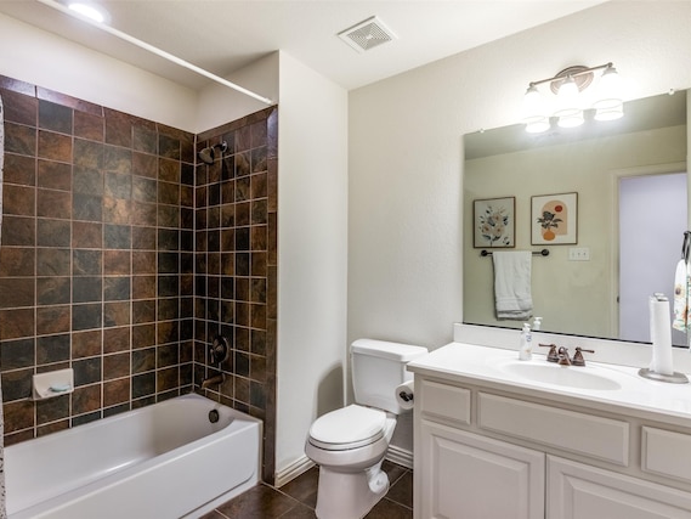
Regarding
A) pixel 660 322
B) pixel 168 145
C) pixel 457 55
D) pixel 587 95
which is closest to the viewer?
pixel 660 322

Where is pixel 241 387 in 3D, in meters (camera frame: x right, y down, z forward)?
(-0.64, 0.79, 2.32)

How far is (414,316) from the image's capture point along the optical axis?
229 cm

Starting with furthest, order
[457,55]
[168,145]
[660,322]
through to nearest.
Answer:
[168,145]
[457,55]
[660,322]

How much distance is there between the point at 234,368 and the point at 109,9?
2014mm

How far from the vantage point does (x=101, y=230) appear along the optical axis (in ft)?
7.32

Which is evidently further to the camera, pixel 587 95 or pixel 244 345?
pixel 244 345

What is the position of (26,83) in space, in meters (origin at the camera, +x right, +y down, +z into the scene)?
(-1.64, -0.91, 1.94)

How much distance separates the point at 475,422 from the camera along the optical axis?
1.50 meters

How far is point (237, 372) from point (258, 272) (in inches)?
25.8

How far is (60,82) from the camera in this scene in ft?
6.78

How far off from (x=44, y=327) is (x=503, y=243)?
8.17 ft

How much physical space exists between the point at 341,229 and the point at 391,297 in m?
0.58

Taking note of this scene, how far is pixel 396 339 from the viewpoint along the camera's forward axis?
235 cm

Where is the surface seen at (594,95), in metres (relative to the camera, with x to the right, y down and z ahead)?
(1.16, -0.76, 1.72)

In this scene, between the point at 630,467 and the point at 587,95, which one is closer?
the point at 630,467

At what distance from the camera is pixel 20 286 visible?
6.32 feet

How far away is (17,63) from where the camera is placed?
1916mm

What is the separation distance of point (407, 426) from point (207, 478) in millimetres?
1162

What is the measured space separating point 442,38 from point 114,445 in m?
2.96

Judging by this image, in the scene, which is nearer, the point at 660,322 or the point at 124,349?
the point at 660,322

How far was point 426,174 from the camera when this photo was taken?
7.36 ft

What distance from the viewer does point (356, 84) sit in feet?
8.20
